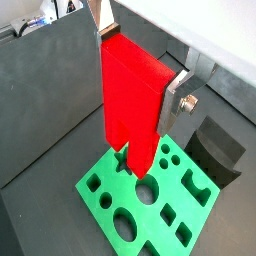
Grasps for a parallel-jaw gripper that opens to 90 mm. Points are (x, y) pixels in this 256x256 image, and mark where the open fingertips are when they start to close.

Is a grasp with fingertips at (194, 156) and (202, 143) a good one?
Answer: Yes

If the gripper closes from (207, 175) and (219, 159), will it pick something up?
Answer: Yes

